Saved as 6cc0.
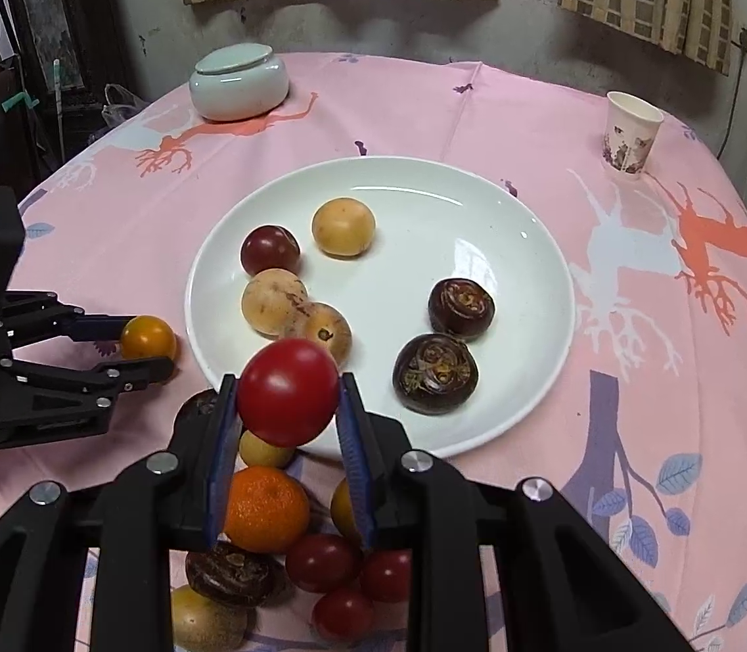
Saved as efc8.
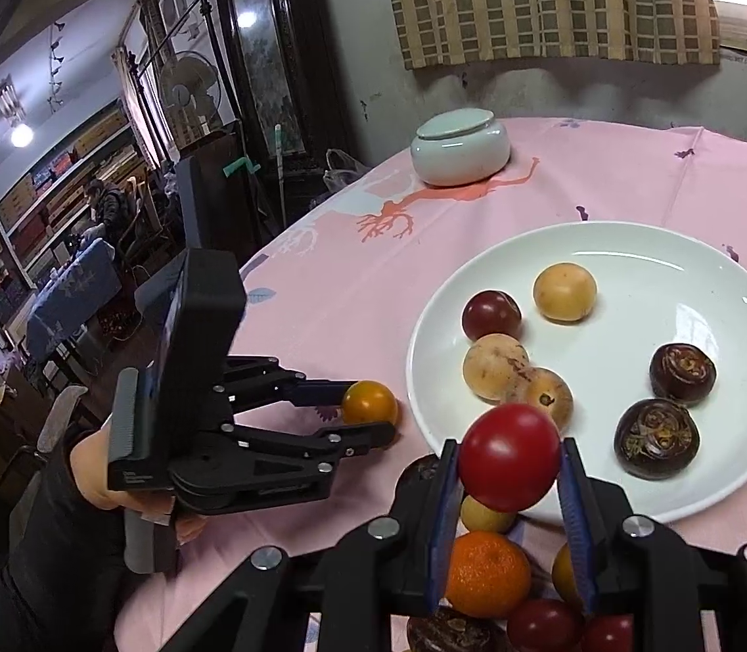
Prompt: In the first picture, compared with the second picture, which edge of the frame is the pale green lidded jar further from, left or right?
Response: right

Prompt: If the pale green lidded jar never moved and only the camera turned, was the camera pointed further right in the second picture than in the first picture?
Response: no

